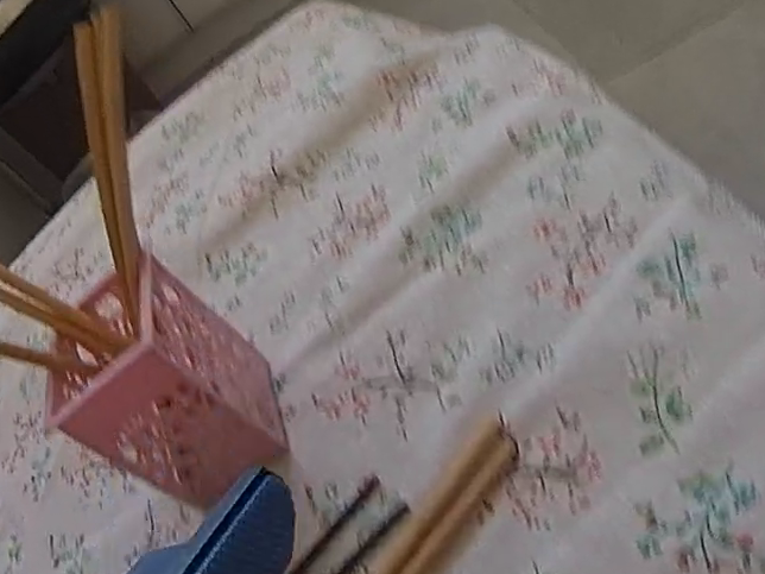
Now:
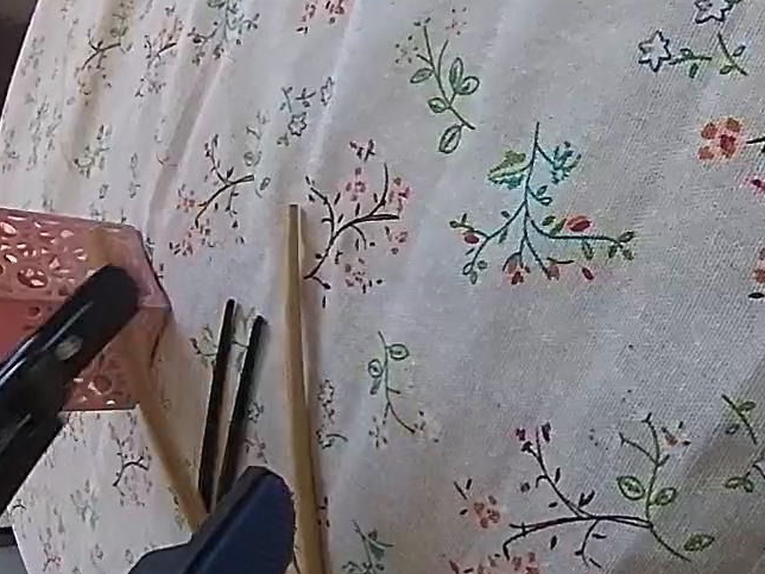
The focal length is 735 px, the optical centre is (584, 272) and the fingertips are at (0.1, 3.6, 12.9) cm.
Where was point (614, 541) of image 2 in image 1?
out of view
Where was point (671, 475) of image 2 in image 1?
out of view
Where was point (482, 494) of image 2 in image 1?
out of view
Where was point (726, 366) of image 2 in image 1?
out of view
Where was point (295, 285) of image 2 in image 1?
[452, 492]
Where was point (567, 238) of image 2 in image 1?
[732, 548]
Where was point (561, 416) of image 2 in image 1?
out of view
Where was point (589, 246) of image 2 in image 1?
[748, 559]
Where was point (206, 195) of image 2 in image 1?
[374, 377]
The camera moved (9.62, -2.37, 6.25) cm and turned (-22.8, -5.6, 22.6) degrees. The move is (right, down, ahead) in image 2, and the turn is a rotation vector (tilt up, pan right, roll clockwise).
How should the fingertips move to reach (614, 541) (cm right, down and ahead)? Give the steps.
Match in image 1: out of view, so can't triangulate
Estimated depth ≈ 17.5 cm
Right of the camera ≈ 0.8 cm
Down from the camera ≈ 6.7 cm
Offset = (right, down, depth) − fingertips = (0.8, 6.7, 17.5) − (0.1, 3.6, 12.9) = (0.7, 3.1, 4.6) cm
If I closed now, would that point be between the fingertips? no
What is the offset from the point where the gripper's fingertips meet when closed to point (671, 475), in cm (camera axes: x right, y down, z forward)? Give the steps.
Match in image 1: out of view, so can't triangulate
Estimated depth ≈ 16.9 cm
Right of the camera ≈ 2.1 cm
Down from the camera ≈ 4.8 cm
Offset = (right, down, depth) − fingertips = (2.1, 4.8, 16.9) − (0.1, 3.6, 12.9) = (2.0, 1.2, 4.0) cm
If I closed now, would that point be between the fingertips? no
